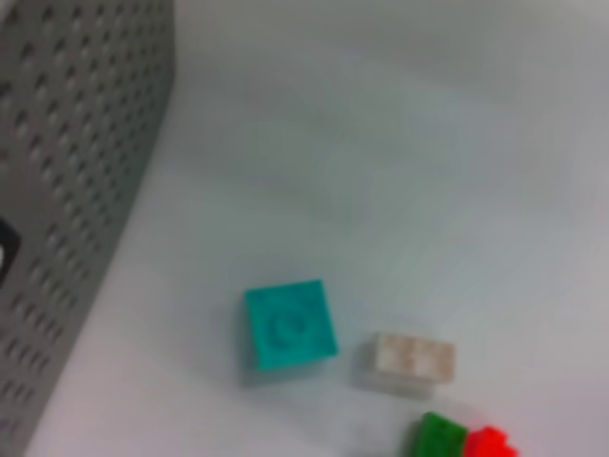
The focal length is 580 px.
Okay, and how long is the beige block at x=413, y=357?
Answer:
0.031 m
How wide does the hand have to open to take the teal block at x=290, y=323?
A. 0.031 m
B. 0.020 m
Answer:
A.
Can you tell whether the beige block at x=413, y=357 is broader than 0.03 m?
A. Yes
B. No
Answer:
B.
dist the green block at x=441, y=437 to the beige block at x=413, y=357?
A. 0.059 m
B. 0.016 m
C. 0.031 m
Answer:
C.
